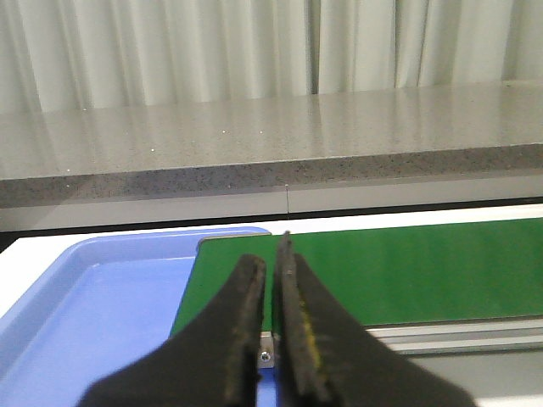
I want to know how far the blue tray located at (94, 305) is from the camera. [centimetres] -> 45.8
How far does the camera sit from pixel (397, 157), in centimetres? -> 59.9
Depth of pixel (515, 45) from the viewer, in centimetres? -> 114.1
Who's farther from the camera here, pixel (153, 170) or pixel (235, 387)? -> pixel (153, 170)
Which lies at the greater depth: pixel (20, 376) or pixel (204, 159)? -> pixel (204, 159)
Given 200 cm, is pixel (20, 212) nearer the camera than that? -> Yes.
